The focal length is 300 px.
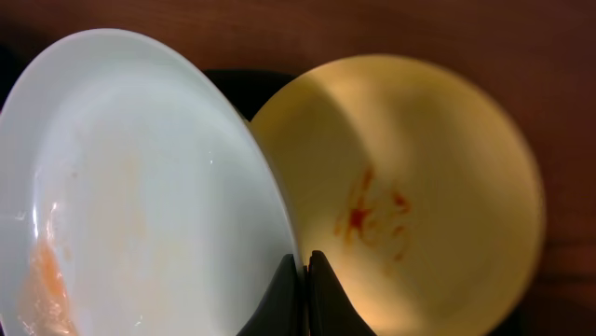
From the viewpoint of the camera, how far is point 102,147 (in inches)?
5.61

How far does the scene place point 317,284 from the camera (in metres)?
0.072

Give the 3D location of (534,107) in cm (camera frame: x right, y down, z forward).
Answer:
(18.9, -4.7, 23.7)

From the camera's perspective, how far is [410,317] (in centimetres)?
17.7

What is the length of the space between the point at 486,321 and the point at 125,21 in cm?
34.4

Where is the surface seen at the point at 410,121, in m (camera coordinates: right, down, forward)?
(0.075, -0.029, 0.197)

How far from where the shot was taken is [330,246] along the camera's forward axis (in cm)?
19.4

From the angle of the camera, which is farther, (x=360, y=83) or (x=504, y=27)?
(x=504, y=27)

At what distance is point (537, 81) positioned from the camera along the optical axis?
24.3 cm

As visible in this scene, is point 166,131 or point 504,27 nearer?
point 166,131

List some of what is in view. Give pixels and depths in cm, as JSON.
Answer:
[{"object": "pale mint-blue plate", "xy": [130, 187], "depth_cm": 13.8}, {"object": "pale yellow plate", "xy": [420, 187], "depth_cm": 19.2}]

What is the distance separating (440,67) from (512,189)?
0.121 meters

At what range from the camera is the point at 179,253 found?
13.0cm

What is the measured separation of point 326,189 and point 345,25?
15.1cm

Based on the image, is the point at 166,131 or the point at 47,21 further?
the point at 47,21

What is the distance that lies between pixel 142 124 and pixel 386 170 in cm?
14.4

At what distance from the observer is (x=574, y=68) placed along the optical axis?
24.6cm

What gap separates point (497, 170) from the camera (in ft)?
0.579
